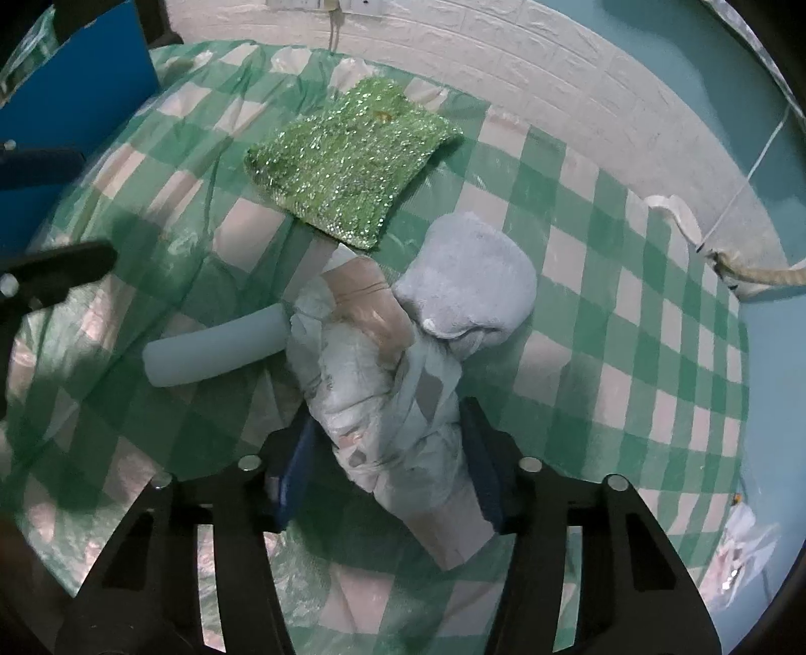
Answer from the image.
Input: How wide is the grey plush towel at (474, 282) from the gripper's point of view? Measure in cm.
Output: The grey plush towel at (474, 282): about 4.7cm.
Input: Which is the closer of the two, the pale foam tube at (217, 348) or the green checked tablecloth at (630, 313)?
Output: The pale foam tube, by the look of it.
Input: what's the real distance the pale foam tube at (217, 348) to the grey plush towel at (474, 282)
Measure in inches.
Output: Approximately 4.1in.
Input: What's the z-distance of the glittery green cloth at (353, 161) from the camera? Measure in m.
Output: Its depth is about 0.143m.
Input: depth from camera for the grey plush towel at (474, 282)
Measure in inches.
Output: The grey plush towel at (474, 282) sits about 4.1in away.
